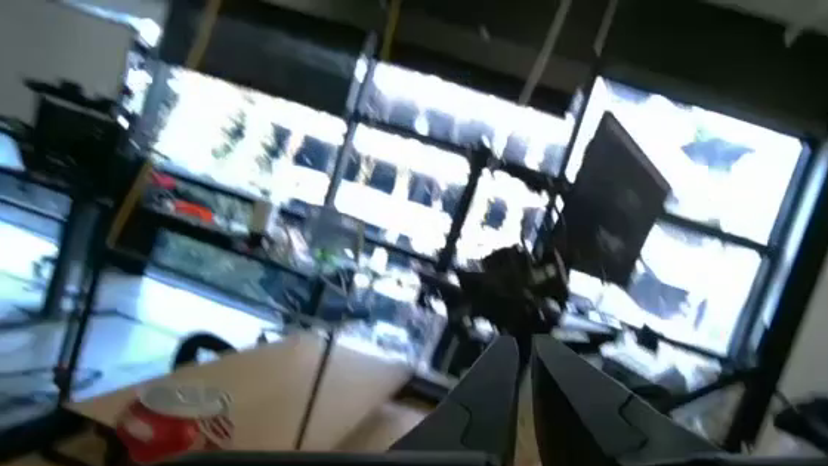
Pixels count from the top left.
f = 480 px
Where's the red can at (173, 422) relative to you, gripper frame, all three ways, in centimeters? -> 18.8cm left / 12.3cm down / 13.5cm forward
